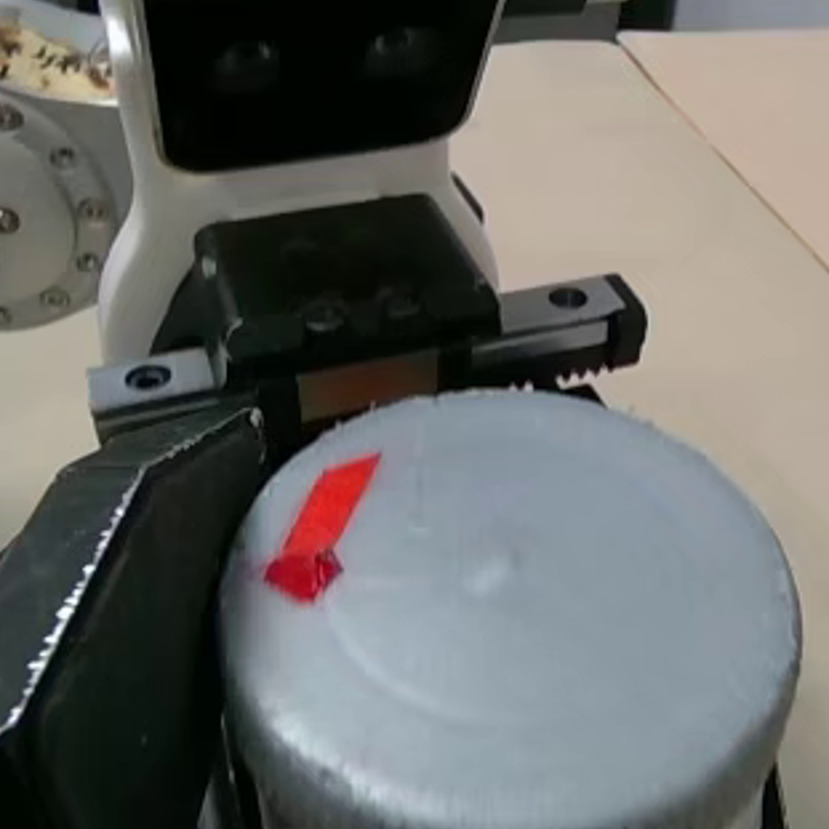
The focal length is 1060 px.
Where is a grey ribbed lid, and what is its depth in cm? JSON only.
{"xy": [539, 678], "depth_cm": 7.8}
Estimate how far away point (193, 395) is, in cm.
13.2
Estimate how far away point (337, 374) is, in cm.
13.2
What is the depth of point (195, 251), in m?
0.146
